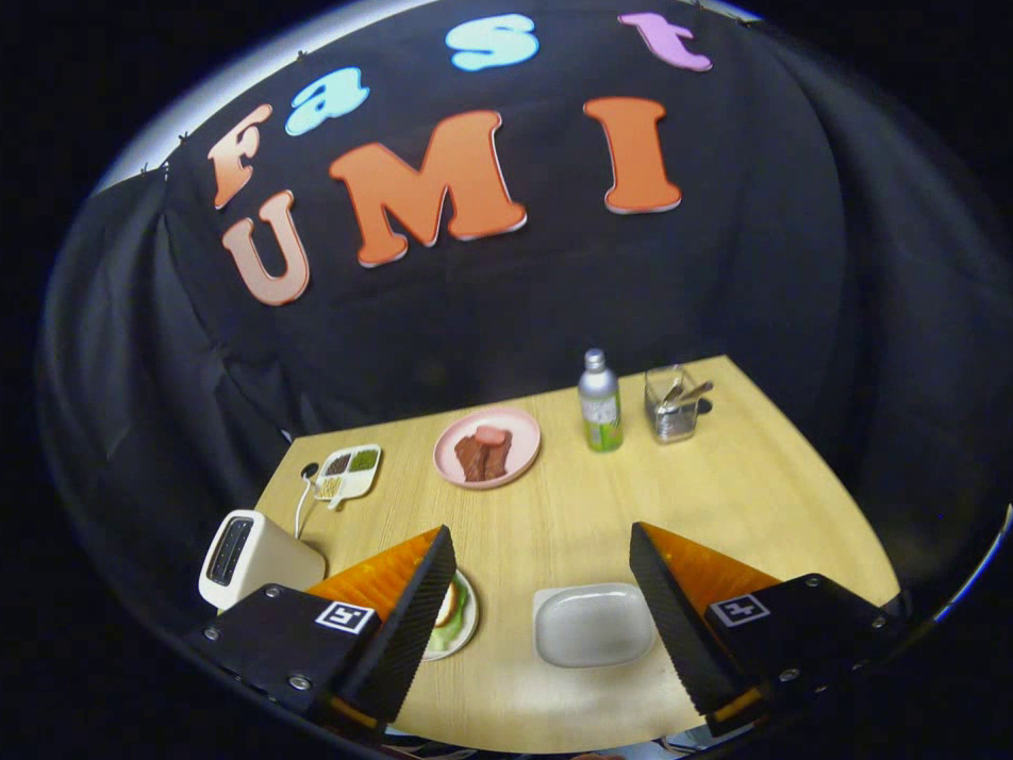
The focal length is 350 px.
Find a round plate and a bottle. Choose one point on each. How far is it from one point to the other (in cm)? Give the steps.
Round plate: at (504, 417), depth ≈ 71.0 cm
Bottle: at (599, 391), depth ≈ 49.5 cm
Offset in the image plane ≈ 17.0 cm
Depth offset = 71.0 - 49.5 = 21.5 cm
Total distance = sqrt(offset in the image plane^2 + depth offset^2) = sqrt(17.0^2 + 21.5^2) = 27.4 cm
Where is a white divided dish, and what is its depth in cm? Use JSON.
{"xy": [590, 620], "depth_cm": 32.2}
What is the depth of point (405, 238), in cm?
64.1
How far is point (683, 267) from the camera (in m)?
0.652
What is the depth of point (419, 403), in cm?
91.3
